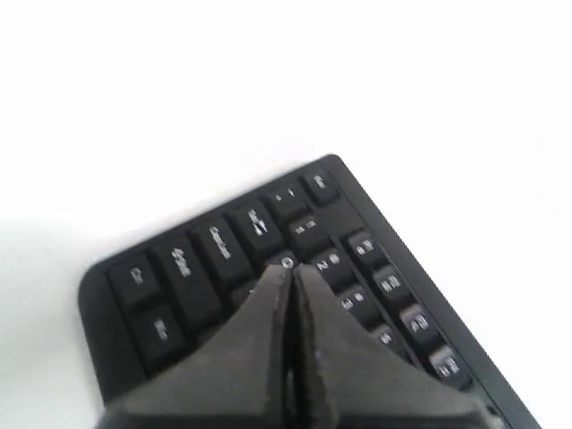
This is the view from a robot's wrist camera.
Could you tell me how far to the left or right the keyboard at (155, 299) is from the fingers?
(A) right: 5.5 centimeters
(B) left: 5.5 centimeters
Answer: B
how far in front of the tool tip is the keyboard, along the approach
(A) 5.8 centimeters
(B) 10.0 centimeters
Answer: A
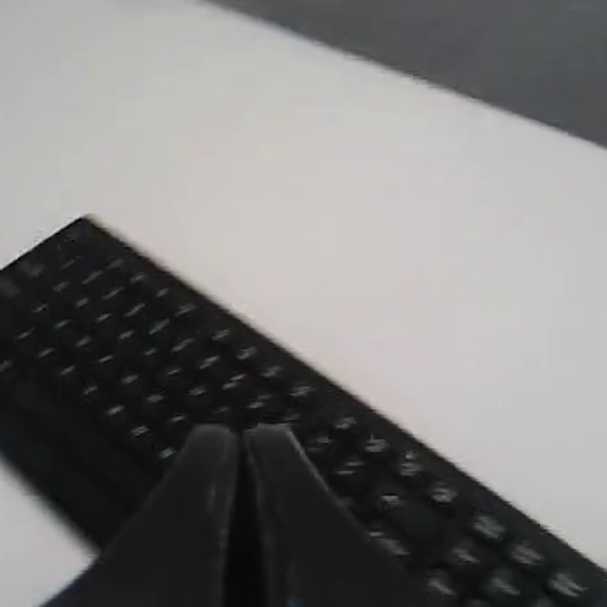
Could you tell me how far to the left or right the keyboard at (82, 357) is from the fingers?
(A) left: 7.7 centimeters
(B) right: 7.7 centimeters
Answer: A
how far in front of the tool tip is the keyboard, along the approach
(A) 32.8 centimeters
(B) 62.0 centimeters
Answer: A
